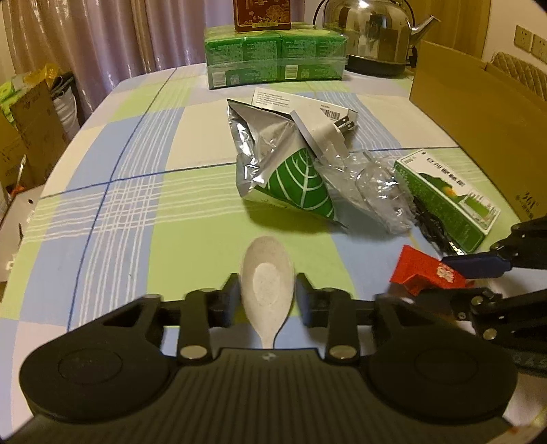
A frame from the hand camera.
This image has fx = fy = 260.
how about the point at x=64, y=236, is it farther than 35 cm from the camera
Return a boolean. false
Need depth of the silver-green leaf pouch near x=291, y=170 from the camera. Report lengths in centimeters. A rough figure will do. 20
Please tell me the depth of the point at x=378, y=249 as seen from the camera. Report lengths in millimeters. 189
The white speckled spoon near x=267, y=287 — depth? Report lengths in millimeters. 153
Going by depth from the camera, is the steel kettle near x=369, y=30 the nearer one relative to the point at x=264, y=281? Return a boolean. false
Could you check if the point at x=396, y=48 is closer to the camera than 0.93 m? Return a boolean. true
